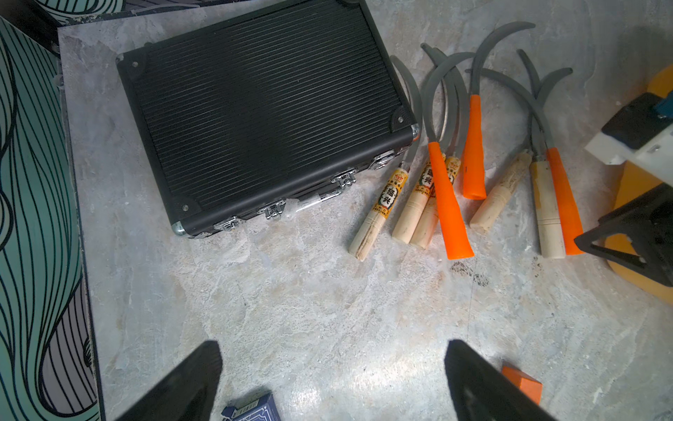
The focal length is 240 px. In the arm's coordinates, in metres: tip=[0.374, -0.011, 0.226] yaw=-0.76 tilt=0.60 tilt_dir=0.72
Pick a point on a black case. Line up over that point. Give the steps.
Black case: pixel (262, 109)
Where the gripper would land: (322, 277)
Offset right in the image ≈ -0.068 m
Offset up in the image ≈ 0.181 m
Image right, in the arm's axes = (cos(yaw), sin(yaw)) = (cos(-0.76), sin(-0.76)) = (0.725, -0.689)
Image up, in the arm's axes = (-sin(yaw), cos(yaw)) = (0.689, 0.725)
Move = offset right · image right + offset up · image up = -0.068 · (0.725, -0.689) + 0.181 · (0.689, 0.725) = (0.075, 0.178) m
Goal = tip + move = (0.374, -0.011) + (0.075, 0.178) = (0.449, 0.167) m
Length of the move = √(0.075² + 0.178²) = 0.193 m
Lined up to begin with (within 0.02 m)? 0.193 ≥ 0.02, so no
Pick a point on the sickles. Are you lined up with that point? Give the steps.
Sickles: pixel (451, 204)
Where the gripper would land: (322, 277)
Offset right in the image ≈ 0.157 m
Offset up in the image ≈ 0.084 m
Image right, in the arm's axes = (cos(yaw), sin(yaw)) = (cos(-0.76), sin(-0.76)) = (0.725, -0.689)
Image up, in the arm's axes = (-sin(yaw), cos(yaw)) = (0.689, 0.725)
Move = offset right · image right + offset up · image up = 0.157 · (0.725, -0.689) + 0.084 · (0.689, 0.725) = (0.172, -0.047) m
Goal = tip + move = (0.374, -0.011) + (0.172, -0.047) = (0.546, -0.058) m
Length of the move = √(0.172² + (-0.047)²) = 0.178 m
Lined up (within 0.02 m)? 0.178 ≥ 0.02, so no
